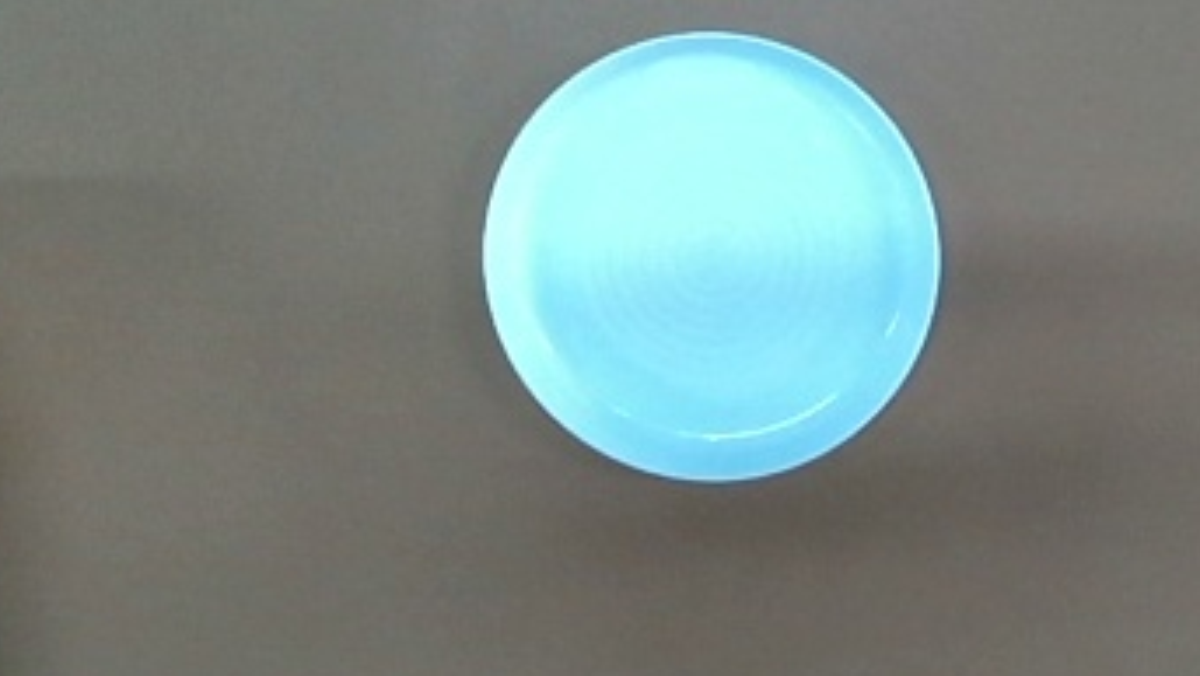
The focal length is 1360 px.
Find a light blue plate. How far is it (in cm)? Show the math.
Position in the image: (711, 246)
Edge pixels: (551, 96), (870, 415)
Apparent span = √((870 − 551)² + (415 − 96)²) = 451 px
Real span ≈ 18.3 cm
Depth = focal length × real span ÷ apparent span = 1360 × 18.3 ÷ 451 = 55.2 cm
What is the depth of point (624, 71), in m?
0.537
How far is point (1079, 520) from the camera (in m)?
0.596
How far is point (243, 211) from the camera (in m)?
0.557
